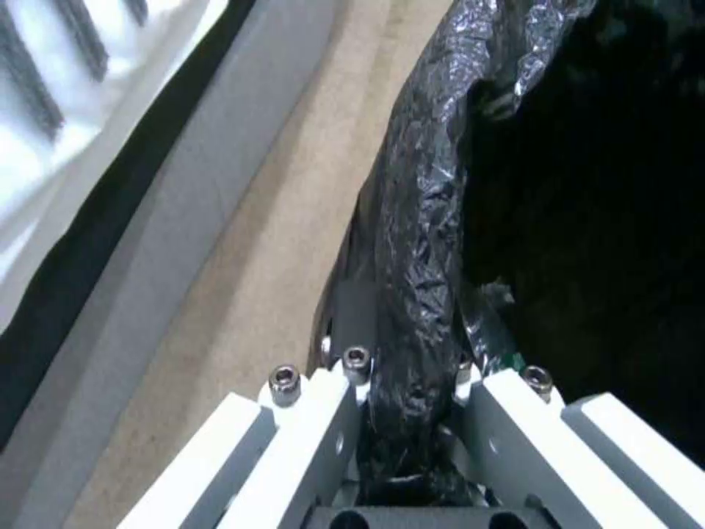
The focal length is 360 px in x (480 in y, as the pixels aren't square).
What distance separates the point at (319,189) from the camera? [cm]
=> About 66.6 centimeters
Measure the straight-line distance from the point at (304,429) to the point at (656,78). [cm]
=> About 17.7 centimeters
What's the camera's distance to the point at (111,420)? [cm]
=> About 50.3 centimeters
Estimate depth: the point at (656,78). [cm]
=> About 15.0 centimeters
